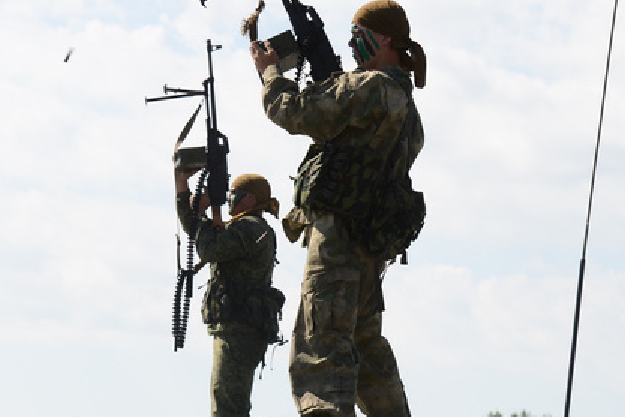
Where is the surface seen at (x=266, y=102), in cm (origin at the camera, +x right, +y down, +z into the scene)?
(-21, -47, 696)

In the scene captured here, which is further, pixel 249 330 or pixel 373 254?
pixel 249 330

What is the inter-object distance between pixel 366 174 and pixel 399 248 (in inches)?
14.7

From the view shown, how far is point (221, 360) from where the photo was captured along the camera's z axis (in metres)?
12.0

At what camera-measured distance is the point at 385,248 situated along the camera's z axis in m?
6.81

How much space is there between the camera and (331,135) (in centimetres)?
686

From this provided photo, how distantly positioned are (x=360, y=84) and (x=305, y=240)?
0.75m

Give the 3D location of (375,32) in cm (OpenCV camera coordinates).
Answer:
(29, -81, 719)

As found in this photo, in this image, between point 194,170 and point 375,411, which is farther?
point 194,170

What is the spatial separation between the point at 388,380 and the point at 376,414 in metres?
0.16

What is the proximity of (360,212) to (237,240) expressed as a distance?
5219 millimetres

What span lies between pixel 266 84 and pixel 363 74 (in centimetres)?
45

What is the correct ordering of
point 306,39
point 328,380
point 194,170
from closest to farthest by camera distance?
point 328,380
point 306,39
point 194,170

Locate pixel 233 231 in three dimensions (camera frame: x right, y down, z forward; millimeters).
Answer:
(-604, 176, 11877)

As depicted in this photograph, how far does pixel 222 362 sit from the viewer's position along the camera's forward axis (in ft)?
39.3

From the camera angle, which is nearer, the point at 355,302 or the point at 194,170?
the point at 355,302

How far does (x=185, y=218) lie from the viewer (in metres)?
11.9

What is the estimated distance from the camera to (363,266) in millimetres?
6861

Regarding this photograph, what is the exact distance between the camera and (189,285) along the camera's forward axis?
1303 centimetres

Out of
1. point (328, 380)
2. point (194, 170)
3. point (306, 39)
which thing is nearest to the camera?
point (328, 380)

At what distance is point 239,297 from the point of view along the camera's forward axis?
11983mm

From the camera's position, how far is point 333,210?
22.1ft

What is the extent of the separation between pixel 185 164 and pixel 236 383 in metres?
1.71
